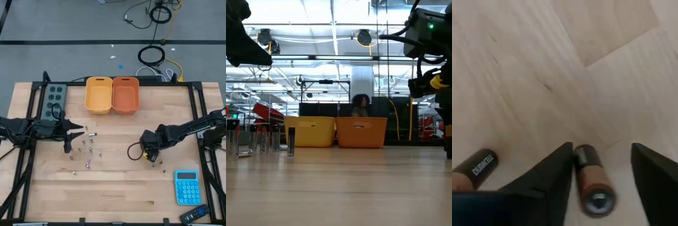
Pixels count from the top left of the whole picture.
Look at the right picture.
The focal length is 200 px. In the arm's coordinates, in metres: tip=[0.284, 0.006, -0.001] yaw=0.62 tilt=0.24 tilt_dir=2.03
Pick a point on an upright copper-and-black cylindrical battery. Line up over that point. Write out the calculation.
Upright copper-and-black cylindrical battery: at (591, 182)
Going straight down, the gripper lands at: (602, 145)
Offset right in the image ≈ -0.009 m
Offset up in the image ≈ -0.004 m
Image right, in the arm's axes = (cos(yaw), sin(yaw)) = (cos(0.62), sin(0.62)) = (0.814, 0.581)
Image up, in the arm's axes = (-sin(yaw), cos(yaw)) = (-0.581, 0.814)
Move = offset right · image right + offset up · image up = -0.009 · (0.814, 0.581) + (-0.004) · (-0.581, 0.814) = (-0.005, -0.008) m
Target = tip + move = (0.284, 0.006) + (-0.005, -0.008) = (0.279, -0.002) m
Length of the move = √((-0.005)² + (-0.008)²) = 0.009 m
Lined up to begin with (within 0.02 m)? 0.009 < 0.02, so yes
